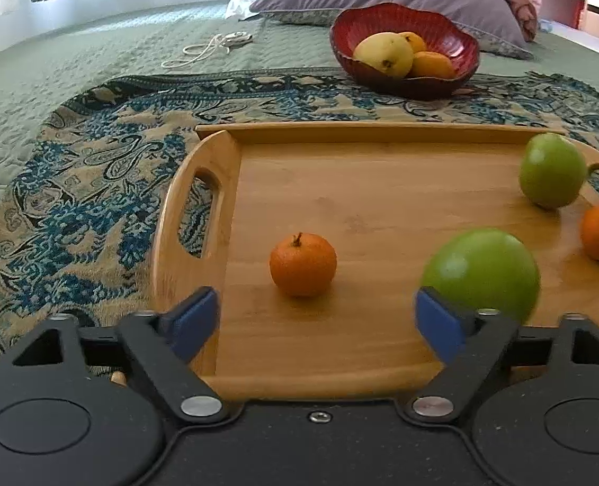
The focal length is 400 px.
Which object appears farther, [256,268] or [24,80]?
[24,80]

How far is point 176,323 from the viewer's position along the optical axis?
10.6 cm

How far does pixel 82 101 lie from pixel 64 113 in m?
0.030

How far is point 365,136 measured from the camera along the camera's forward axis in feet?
1.104

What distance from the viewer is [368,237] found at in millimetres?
247

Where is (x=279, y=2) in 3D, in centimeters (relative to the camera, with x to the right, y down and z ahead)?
(-5.5, -57.3, 82.1)

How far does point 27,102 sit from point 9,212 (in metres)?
0.376

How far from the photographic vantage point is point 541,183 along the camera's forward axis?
0.246 m

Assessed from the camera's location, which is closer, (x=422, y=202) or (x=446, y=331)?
(x=446, y=331)

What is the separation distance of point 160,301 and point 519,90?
0.560m

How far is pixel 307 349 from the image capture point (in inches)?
7.42

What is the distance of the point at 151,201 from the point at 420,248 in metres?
0.193

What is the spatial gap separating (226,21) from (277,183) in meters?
0.852

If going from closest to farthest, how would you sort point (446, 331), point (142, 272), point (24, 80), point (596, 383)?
point (596, 383) → point (446, 331) → point (142, 272) → point (24, 80)

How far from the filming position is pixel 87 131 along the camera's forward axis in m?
0.389

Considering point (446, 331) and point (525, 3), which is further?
point (525, 3)

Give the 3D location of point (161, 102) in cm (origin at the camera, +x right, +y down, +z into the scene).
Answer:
(-16.7, -16.3, 43.1)

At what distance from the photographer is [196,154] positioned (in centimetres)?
27.0

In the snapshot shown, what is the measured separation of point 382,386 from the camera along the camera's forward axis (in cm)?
15.2

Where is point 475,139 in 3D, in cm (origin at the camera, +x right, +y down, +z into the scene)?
(16.8, -9.6, 34.1)

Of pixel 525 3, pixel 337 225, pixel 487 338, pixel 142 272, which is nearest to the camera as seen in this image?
pixel 487 338

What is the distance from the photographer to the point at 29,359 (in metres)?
0.077

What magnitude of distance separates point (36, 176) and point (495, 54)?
873mm
